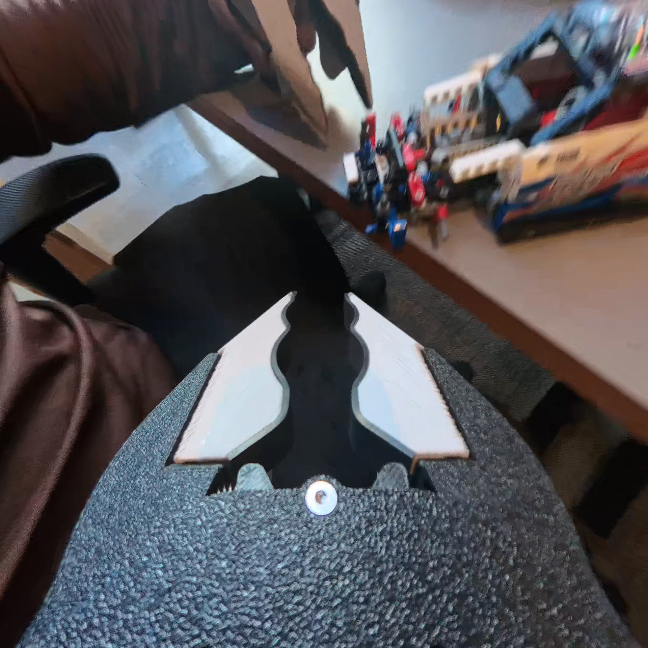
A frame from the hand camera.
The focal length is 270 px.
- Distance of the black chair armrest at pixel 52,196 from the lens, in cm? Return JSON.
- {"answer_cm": 30.9}
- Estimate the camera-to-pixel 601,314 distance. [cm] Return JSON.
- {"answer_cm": 16.5}
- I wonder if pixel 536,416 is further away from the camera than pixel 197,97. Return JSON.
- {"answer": true}
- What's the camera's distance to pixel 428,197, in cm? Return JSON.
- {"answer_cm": 18.7}
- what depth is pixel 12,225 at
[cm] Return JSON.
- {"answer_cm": 29.6}
